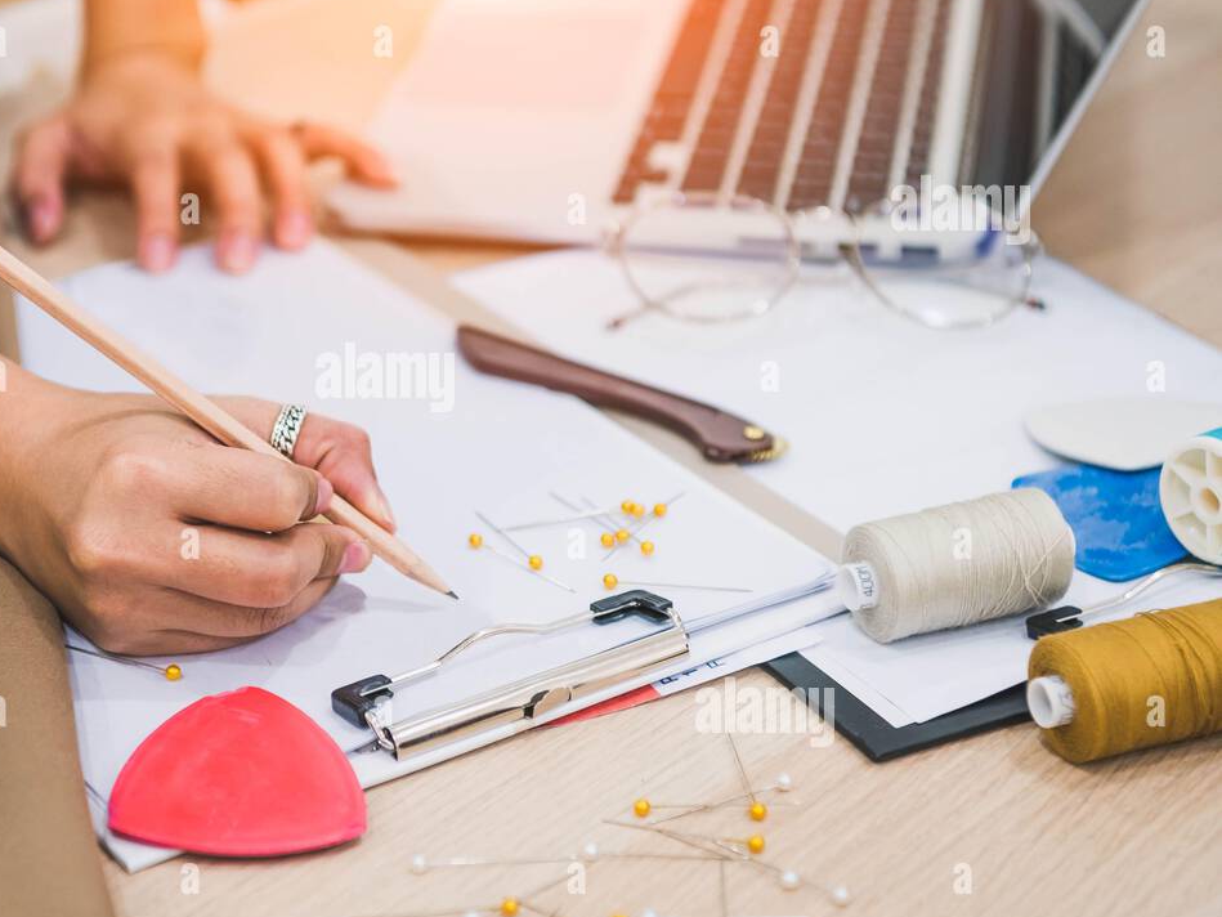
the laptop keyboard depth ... 80.2 cm
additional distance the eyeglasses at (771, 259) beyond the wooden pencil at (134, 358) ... 16.8 cm
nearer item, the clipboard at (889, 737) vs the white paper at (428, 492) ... The clipboard
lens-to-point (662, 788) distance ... 53.3 cm
